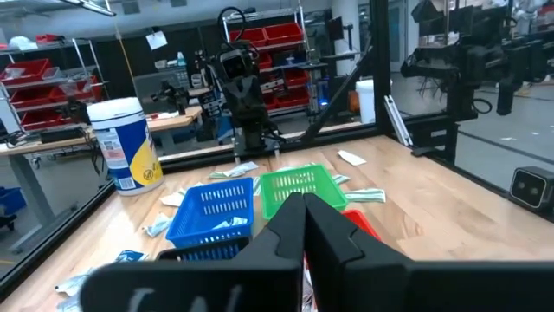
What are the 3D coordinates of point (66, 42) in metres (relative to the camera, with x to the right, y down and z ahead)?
(-2.533, -1.381, 3.292)

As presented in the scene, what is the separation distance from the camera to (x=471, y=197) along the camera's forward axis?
0.430 meters

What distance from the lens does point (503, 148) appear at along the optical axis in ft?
7.858

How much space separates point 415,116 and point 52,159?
4.971 meters

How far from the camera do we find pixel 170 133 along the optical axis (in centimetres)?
221.6

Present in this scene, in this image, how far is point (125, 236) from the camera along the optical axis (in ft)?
1.563

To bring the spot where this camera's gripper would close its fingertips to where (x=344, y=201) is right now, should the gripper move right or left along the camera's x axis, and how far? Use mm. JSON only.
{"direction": "right", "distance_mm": 76}

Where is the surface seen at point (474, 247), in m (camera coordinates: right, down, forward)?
(0.234, 0.105, 0.333)

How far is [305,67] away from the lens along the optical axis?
11.612 feet

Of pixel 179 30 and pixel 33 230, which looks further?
pixel 179 30

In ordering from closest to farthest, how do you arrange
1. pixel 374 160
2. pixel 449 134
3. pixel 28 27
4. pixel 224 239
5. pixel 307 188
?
pixel 224 239
pixel 307 188
pixel 374 160
pixel 449 134
pixel 28 27

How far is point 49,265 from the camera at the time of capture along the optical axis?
1.402 ft

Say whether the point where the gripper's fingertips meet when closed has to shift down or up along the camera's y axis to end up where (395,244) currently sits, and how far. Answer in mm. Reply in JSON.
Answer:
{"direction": "down", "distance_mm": 90}

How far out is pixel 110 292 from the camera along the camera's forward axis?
0.036m

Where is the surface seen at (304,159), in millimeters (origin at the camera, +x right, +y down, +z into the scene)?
(60, 1, 684)

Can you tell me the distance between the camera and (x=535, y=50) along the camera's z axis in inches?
23.50

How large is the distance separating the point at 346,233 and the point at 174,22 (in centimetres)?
419.8

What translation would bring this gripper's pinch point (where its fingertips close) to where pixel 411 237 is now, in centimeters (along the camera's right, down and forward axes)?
(16.3, 8.4, 25.5)

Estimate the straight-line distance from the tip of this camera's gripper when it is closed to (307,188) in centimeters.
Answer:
39.4

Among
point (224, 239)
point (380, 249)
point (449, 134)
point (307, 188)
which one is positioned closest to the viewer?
point (380, 249)

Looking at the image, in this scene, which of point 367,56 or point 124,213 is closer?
point 124,213

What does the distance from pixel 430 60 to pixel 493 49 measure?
224mm

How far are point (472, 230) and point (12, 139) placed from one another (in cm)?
297.4

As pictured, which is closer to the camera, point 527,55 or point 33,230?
point 527,55

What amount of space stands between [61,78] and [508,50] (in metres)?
3.885

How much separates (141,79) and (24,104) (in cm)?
150.2

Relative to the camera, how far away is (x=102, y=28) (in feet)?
11.474
